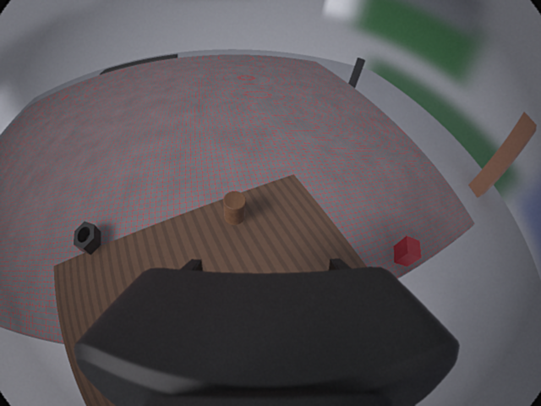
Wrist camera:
(1) Closer to the TCP: the nut or the cylinder?
Solution: The cylinder is the closer one.
(2) Gripper fingertips — closer to the surface at x=92, y=201 or the block?
Solution: The block — that one's closer.
(3) The gripper tips — how far from the surface at x=273, y=219?
Solution: roughly 150 mm
(4) Determine the lateral and vertical displacement of the end effector required to align it with the surface at x=385, y=190 in the gripper's frame.
Solution: Go 232 mm right and 20 mm up.
(5) Would moving the gripper 330 mm in its pointing direction leave it still before the surface at x=385, y=190? Write 1 for yes and 0 for no.
Solution: 0
